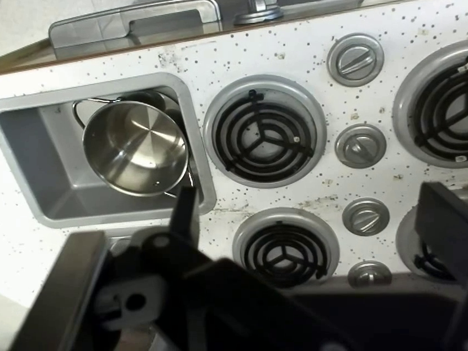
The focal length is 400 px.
breadth of the pot = 129 millimeters
the table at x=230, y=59 camera depth = 397 millimeters
spatial distance the sink at x=37, y=154 to the table = 298 millimeters
the sink depth = 524 millimeters
